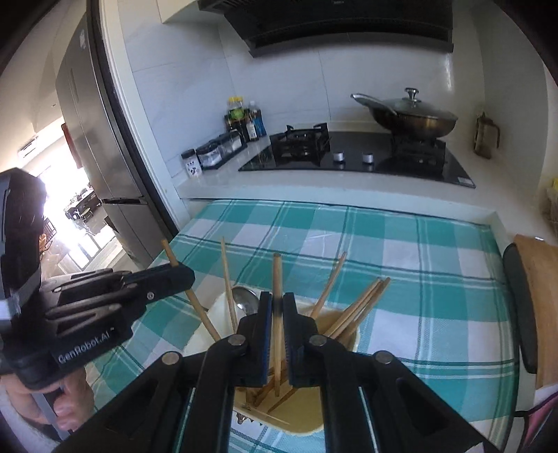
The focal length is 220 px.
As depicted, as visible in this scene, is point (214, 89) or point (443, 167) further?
point (214, 89)

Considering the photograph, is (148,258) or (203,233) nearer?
(203,233)

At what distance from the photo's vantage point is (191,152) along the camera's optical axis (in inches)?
27.38

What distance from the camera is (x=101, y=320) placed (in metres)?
0.07

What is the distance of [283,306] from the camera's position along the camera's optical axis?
0.11 metres

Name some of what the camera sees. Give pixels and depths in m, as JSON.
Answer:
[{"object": "fridge", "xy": [101, 146], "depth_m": 0.687}, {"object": "metal spoon", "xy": [244, 300], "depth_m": 0.232}, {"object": "cream utensil holder", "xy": [356, 340], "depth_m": 0.169}]

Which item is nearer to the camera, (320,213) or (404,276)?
(404,276)

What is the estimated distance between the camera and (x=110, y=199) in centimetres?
101.5

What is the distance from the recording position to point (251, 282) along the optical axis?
407mm

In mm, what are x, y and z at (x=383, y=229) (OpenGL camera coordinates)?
(235, 24, -425)

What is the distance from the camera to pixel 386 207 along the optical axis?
45.6 centimetres

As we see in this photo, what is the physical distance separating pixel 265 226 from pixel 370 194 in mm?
265

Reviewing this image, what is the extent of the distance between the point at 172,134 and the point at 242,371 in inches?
33.08

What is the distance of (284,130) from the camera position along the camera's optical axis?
995 mm

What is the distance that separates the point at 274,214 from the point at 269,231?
0.06 m

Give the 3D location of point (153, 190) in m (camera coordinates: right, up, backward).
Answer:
(-0.460, 0.191, -0.700)

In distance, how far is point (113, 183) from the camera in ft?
2.81
